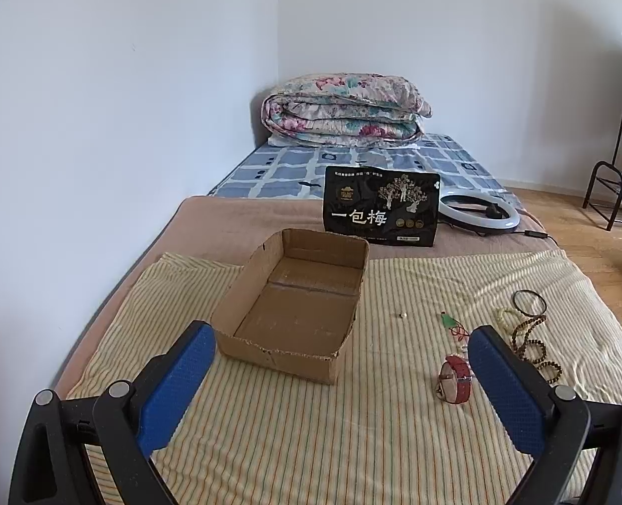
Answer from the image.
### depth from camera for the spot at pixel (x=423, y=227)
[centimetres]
roughly 59.2cm

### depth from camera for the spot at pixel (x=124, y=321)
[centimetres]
roughly 44.6cm

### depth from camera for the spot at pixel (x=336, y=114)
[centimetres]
roughly 123.5cm

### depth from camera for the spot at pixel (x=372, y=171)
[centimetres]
roughly 58.9cm

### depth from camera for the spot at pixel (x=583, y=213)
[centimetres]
roughly 142.1cm

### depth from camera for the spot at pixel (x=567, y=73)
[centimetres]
roughly 120.7cm

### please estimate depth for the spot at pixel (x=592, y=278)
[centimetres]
roughly 91.6cm

